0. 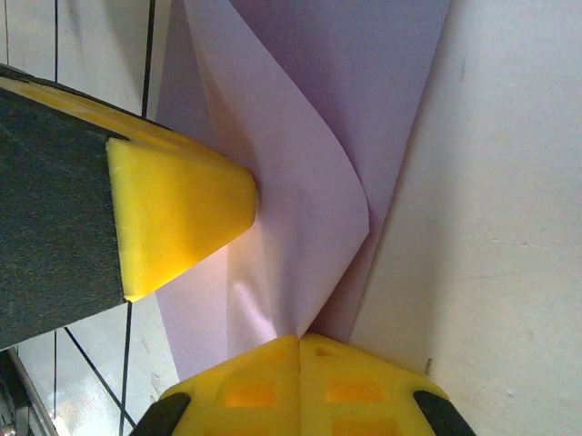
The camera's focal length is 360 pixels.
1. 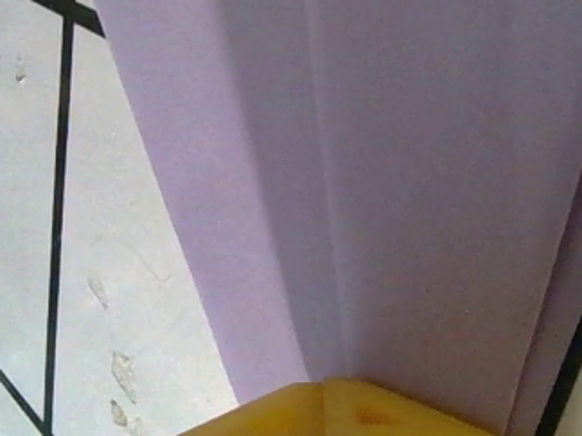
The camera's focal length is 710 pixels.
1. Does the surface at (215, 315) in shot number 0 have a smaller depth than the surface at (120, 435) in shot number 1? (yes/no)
yes
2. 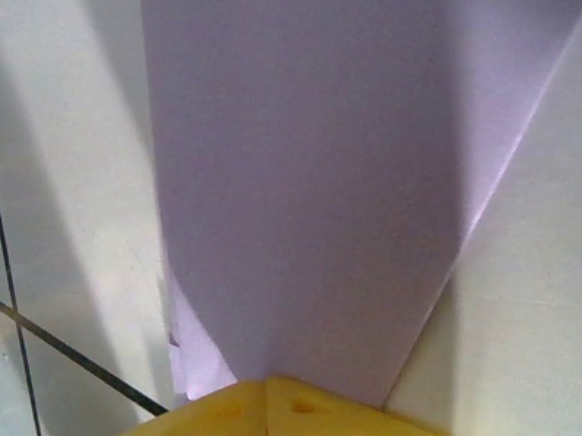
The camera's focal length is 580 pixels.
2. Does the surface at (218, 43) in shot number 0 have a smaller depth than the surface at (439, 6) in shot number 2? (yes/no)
no
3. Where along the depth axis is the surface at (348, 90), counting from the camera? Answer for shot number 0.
7.9 cm
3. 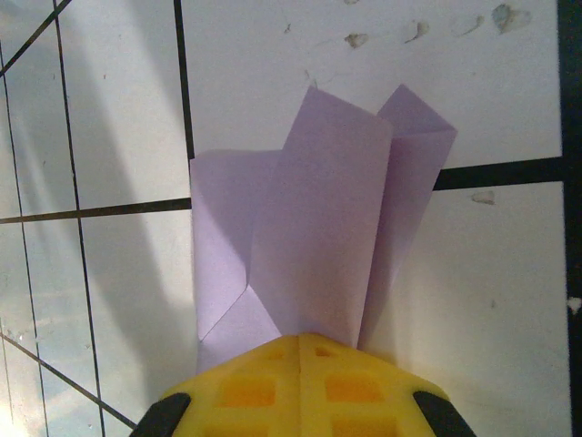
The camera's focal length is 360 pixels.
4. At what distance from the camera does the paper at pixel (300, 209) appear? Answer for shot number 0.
8.9 cm
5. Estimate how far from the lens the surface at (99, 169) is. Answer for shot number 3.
16.2 cm
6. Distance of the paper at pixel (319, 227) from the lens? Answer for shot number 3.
8.4 cm
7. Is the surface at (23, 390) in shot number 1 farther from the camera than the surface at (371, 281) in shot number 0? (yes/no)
yes
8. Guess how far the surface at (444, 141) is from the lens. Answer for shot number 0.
6.7 cm
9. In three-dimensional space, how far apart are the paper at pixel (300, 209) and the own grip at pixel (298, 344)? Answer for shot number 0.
3.2 cm
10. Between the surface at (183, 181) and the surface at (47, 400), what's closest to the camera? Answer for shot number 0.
the surface at (183, 181)
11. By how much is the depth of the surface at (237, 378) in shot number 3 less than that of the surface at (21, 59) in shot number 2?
5.8 cm
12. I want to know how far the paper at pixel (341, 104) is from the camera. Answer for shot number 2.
7.1 cm
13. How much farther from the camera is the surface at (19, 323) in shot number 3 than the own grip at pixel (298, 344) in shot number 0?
19.3 cm
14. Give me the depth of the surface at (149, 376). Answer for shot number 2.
12.3 cm
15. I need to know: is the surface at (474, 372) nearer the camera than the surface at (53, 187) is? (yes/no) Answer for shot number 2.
yes
